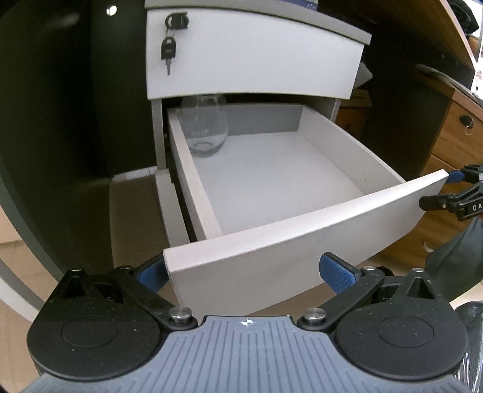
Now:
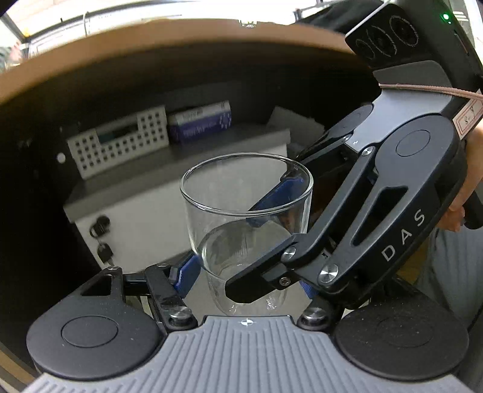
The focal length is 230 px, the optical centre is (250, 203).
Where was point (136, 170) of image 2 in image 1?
out of view
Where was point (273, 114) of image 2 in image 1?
hidden
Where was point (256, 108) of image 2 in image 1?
hidden
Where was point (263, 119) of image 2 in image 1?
hidden
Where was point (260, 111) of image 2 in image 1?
hidden
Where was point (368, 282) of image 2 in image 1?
on the gripper
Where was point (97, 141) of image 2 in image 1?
out of view
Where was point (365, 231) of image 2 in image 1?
on the gripper
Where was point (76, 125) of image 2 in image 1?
out of view
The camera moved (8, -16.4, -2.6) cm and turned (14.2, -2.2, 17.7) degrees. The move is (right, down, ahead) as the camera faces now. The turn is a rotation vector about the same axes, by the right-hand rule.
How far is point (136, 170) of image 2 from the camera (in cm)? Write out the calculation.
In image 1: out of view, so can't triangulate
Depth by eye ≈ 31.9 cm
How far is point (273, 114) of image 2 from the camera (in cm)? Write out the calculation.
In image 1: hidden, so can't triangulate
Depth by eye ≈ 88.7 cm
